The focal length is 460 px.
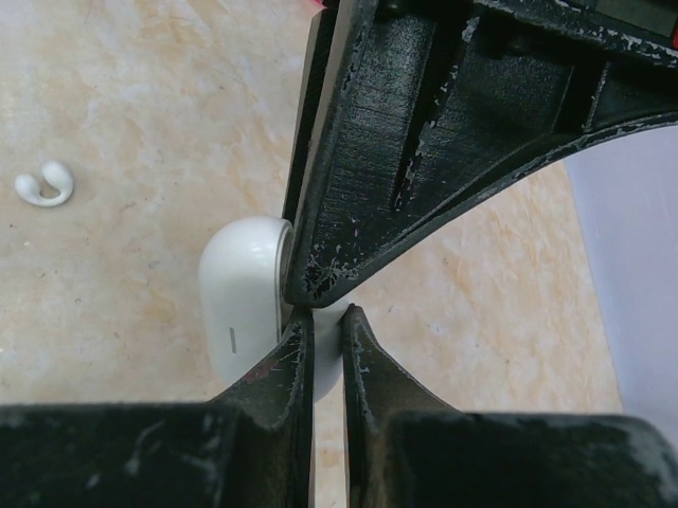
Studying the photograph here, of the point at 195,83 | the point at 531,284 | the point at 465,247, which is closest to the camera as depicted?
the point at 195,83

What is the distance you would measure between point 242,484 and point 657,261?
0.642m

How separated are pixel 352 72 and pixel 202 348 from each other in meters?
0.240

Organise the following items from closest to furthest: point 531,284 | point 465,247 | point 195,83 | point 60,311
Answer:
point 60,311 < point 195,83 < point 465,247 < point 531,284

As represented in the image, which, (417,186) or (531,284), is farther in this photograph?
(531,284)

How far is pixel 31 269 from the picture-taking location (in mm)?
252

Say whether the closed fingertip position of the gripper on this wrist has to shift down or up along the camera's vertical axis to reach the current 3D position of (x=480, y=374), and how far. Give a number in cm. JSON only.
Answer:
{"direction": "down", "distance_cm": 9.3}

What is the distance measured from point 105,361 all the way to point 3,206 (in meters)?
0.101

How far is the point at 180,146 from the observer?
0.311 meters

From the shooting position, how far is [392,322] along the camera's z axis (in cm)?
38.5

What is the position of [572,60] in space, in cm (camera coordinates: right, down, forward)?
(5.4, -4.4, 10.4)

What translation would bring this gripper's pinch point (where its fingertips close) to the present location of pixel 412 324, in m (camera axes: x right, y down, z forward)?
(0.066, 0.040, 0.249)

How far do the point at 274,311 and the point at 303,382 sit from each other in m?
0.064

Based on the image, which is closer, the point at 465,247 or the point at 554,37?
the point at 554,37

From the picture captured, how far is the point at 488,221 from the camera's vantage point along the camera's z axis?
48.3cm

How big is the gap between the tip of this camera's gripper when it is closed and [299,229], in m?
0.045

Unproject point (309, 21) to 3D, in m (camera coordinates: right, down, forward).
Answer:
(-0.025, -0.200, 0.395)

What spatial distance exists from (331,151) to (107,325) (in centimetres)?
22.0

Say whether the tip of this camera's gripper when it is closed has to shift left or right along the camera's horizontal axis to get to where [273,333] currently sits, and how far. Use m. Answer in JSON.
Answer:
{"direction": "left", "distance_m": 0.020}

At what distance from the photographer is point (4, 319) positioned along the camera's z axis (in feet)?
0.790

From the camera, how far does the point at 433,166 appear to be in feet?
0.360

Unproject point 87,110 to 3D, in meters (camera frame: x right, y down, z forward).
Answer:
(-0.155, -0.088, 0.283)

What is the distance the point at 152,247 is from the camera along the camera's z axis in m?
0.289

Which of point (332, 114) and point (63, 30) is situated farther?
point (63, 30)

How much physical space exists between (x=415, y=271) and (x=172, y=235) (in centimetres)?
21.2

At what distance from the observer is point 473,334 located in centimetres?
43.7

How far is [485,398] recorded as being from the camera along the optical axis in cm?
43.1
